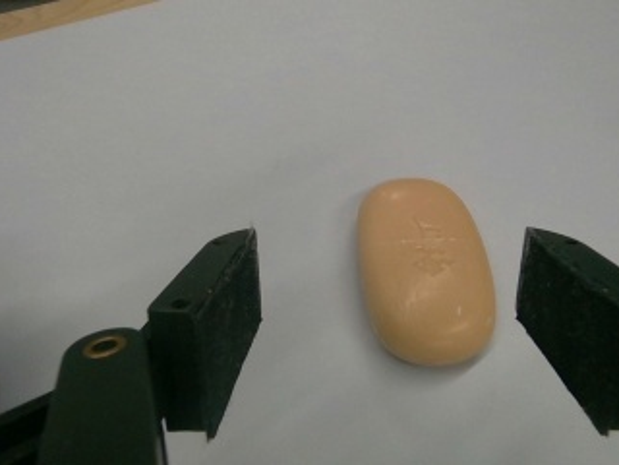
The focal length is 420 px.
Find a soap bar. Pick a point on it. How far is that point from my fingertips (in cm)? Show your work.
Where the fingertips would meet: at (382, 260), depth ≈ 11.4 cm
Soap bar: at (424, 268), depth ≈ 17.7 cm
Ahead = object depth - fingertip depth = 17.7 - 11.4 = 6.3 cm
Right of the fingertips ≈ 2.3 cm
Down from the fingertips ≈ 0.7 cm
Distance = √(ahead² + right² + down²) = √(6.3² + 2.3² + 0.7²) = 6.7 cm
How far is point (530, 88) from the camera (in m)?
0.291
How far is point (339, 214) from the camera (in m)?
0.220
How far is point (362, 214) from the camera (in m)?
0.200
